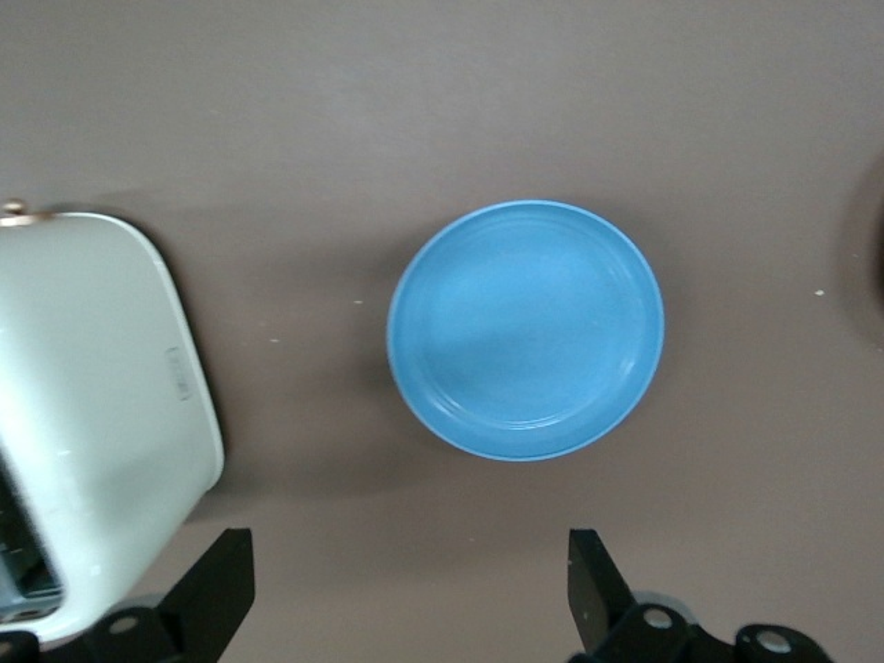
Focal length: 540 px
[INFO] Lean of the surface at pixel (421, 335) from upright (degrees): 69 degrees
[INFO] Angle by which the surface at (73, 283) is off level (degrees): 88 degrees
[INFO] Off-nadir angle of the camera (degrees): 18 degrees
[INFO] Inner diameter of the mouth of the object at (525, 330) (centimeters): 19 cm
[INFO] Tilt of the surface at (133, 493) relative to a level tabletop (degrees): 87 degrees
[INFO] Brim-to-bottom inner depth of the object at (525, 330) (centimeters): 2 cm
